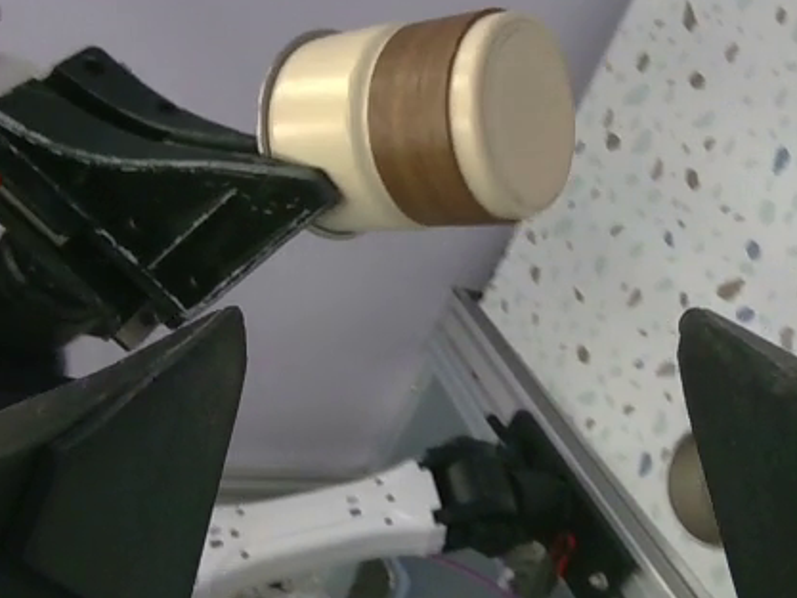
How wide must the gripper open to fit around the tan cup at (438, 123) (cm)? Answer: ~6.2 centimeters
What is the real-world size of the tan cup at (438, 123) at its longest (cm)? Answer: ~10.2 centimeters
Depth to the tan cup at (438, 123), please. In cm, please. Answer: ~21.0 centimeters
